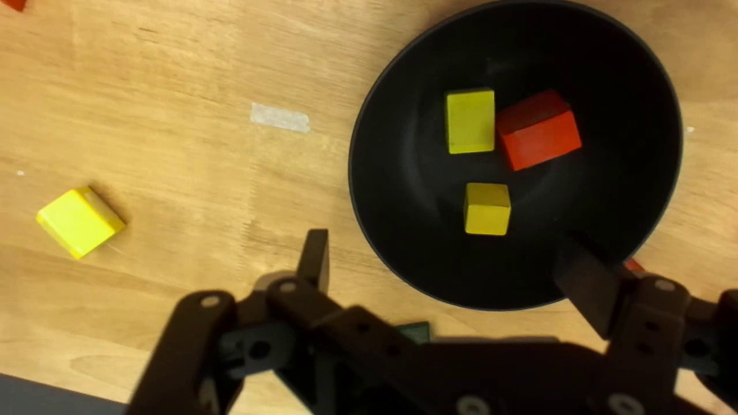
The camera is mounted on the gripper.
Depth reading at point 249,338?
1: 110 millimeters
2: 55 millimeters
1: 110 millimeters
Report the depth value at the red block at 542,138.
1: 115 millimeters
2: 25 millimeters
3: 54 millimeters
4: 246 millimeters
4: 246 millimeters
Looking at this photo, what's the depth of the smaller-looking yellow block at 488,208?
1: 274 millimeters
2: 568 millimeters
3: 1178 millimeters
1: 274 millimeters
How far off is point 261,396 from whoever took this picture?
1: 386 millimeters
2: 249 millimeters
1: 386 millimeters
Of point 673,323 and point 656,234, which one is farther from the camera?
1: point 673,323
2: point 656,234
2: point 656,234
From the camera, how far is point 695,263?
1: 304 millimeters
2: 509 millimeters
1: 304 millimeters
